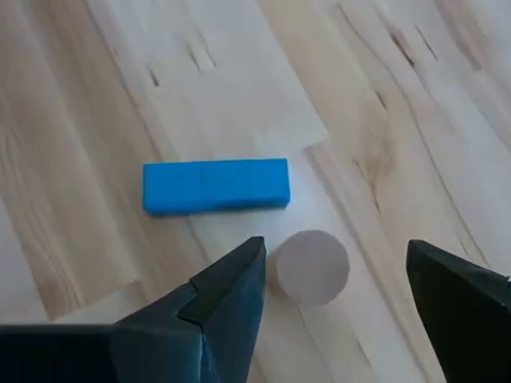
**Which side of the blue block at (199, 186), right or left from the camera's view, is farther from the plain wooden cylinder at (310, 260) for a hand to reach in?
Options: left | right**
left

**Putting the plain wooden cylinder at (310, 260) and the blue block at (199, 186) in a lunchbox without changing their sideways order in the image, on which side does the plain wooden cylinder at (310, 260) end up: right or left?
Options: right | left**
right

**If the photo were read like a map with north at the top, which of the blue block at (199, 186) or the plain wooden cylinder at (310, 260) would be further south?
Options: the plain wooden cylinder | the blue block**
the plain wooden cylinder

**If y increases upward from the bottom of the image, is the y of the plain wooden cylinder at (310, 260) minus the y of the blue block at (199, 186) positive or negative?
Options: negative | positive**
negative

